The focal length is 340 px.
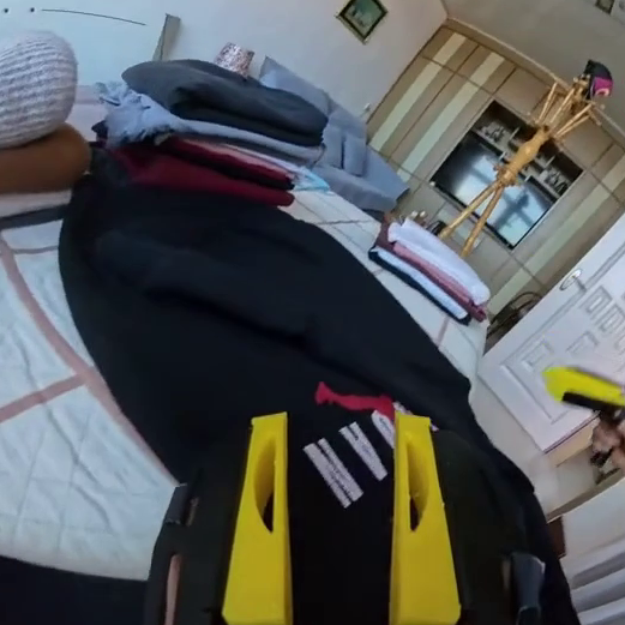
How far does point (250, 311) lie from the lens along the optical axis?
0.358m

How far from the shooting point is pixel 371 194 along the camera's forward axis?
10.367 ft

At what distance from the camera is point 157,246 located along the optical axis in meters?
0.357

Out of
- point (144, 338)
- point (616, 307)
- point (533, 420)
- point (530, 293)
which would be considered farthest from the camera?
point (530, 293)

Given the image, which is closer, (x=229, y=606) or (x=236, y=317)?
(x=229, y=606)

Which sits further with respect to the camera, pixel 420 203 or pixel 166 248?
pixel 420 203

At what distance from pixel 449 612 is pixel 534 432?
9.174ft

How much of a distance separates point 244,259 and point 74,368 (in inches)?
10.91

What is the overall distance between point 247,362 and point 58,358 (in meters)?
0.164

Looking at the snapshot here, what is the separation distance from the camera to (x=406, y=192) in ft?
12.643

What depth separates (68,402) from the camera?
7.69 inches

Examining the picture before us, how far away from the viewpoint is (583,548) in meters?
0.951

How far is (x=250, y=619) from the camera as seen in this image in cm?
4.6

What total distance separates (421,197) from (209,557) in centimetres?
428.2

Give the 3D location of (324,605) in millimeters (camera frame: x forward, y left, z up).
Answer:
(160, -6, -185)

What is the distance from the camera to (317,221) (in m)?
0.868

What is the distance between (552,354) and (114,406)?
2598mm

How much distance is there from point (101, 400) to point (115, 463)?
0.174 feet

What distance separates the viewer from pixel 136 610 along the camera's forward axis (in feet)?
0.334

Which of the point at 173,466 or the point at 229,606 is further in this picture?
the point at 173,466

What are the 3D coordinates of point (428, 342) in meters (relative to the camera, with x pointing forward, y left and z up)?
(0.566, -0.201, -0.045)

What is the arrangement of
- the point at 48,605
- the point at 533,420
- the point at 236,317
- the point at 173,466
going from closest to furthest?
the point at 48,605 < the point at 173,466 < the point at 236,317 < the point at 533,420

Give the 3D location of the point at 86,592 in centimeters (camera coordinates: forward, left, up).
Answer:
(9.8, 11.1, -11.8)
